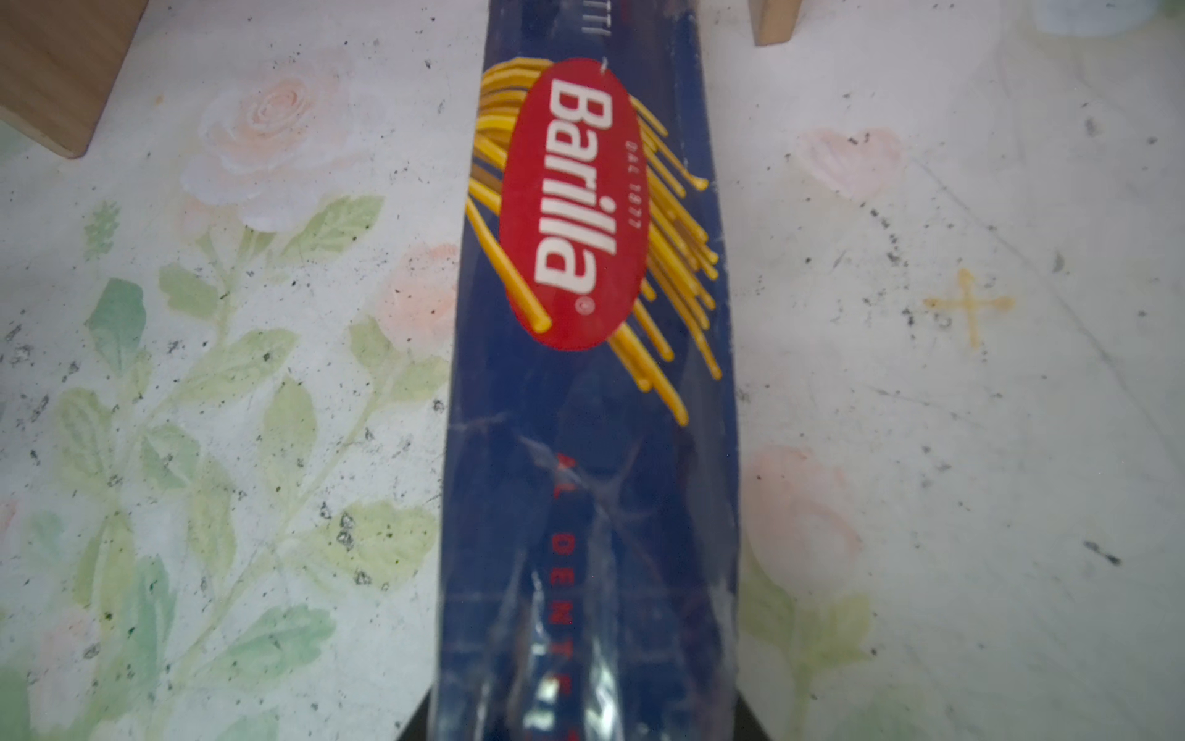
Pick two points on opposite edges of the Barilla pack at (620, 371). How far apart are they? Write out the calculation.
True size ~ 5.5 cm
Edges: (452, 368), (732, 373)
Size in the image = sqrt((732 - 452)**2 + (373 - 368)**2) = 280 px
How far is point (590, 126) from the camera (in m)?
0.10
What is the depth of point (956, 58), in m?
0.16
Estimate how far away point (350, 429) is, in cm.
16.4
